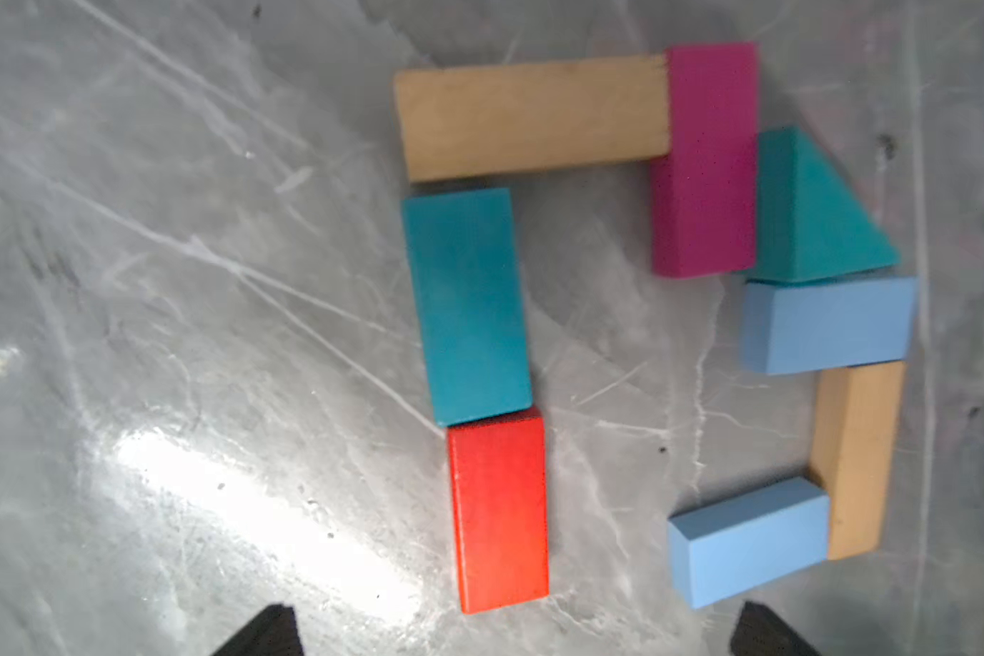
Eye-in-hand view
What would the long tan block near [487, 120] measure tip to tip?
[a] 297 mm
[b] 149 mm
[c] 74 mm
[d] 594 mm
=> c
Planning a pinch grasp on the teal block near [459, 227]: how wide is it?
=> 29 mm
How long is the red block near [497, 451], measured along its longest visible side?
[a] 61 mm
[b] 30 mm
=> a
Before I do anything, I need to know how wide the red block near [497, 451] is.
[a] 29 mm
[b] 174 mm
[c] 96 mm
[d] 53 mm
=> a
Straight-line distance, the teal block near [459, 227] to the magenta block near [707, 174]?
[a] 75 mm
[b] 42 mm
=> a
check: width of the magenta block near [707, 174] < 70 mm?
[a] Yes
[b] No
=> a
